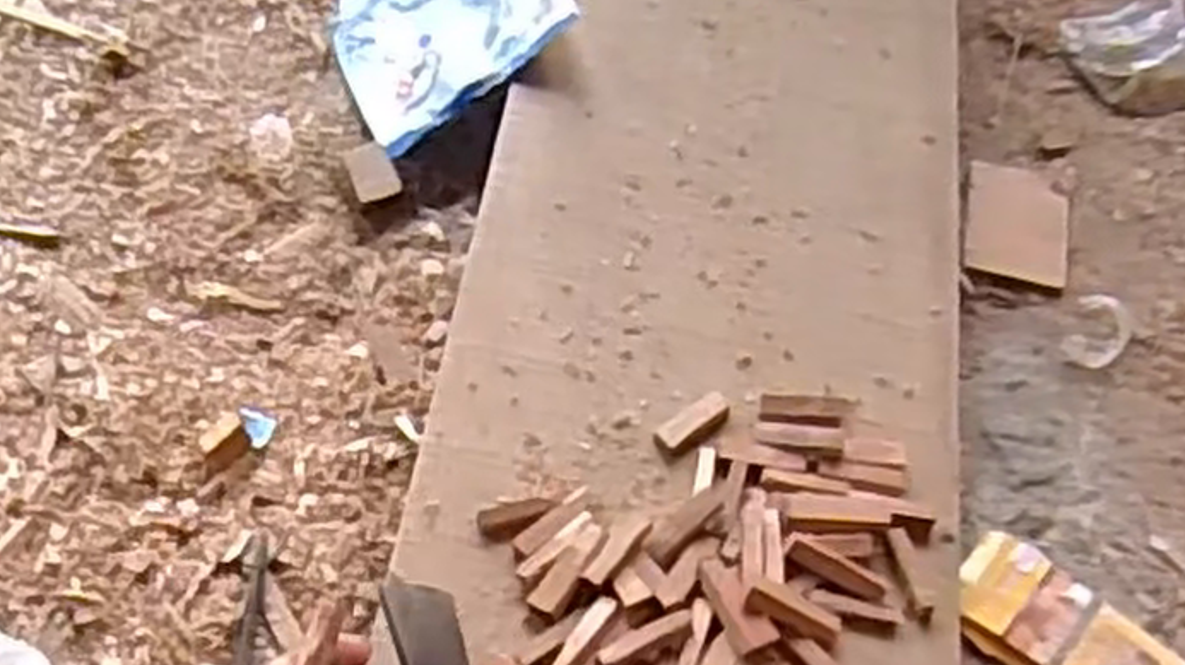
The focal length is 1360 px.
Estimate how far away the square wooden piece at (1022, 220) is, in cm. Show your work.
Edges: (1016, 167), (1016, 288)
True span ≈ 7.7 cm
Apparent span = 288 − 167 = 121 px
Distance = focal length × true span ÷ apparent span = 1360 × 7.7 ÷ 121 = 86.5 cm
